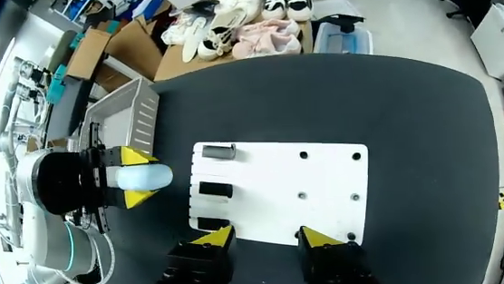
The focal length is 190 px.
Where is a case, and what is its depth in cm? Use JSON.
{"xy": [144, 178], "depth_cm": 14.1}
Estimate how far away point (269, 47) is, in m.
0.533
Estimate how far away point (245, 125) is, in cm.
32.8
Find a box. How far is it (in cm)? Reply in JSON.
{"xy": [123, 113], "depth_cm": 43.9}
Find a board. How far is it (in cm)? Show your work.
Position in the image: (281, 190)
Edges: (278, 243), (279, 142)
Span in pixels = √((279 - 278)² + (243 - 142)²) = 101 px
Actual span ≈ 16.0 cm
Distance = focal length · actual span / span in pixels = 190 · 16.0 / 101 = 30.1 cm
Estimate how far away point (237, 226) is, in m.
0.297
